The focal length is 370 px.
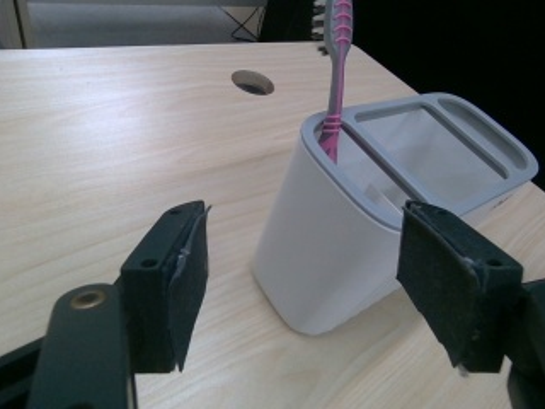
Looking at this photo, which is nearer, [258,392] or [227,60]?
[258,392]

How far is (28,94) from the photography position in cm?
29.1

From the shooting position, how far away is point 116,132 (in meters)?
0.293

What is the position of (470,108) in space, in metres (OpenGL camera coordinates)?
(0.131, 0.064, -0.244)

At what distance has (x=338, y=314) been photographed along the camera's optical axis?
8.05 inches

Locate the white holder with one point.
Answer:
(351, 244)

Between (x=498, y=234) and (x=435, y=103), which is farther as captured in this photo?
(x=498, y=234)

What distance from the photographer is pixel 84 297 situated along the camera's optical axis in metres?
0.068

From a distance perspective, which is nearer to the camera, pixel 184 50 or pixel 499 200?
pixel 499 200

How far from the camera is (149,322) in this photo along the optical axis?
6.9 centimetres

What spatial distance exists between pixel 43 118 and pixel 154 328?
27.5cm

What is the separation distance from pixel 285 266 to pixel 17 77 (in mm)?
277

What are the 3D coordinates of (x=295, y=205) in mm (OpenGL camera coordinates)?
(11, 0, -180)

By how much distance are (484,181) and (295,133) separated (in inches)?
7.44

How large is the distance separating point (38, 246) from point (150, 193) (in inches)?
3.06

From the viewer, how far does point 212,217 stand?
0.868ft

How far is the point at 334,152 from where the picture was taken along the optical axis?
0.181 meters

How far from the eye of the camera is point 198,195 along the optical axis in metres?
0.275
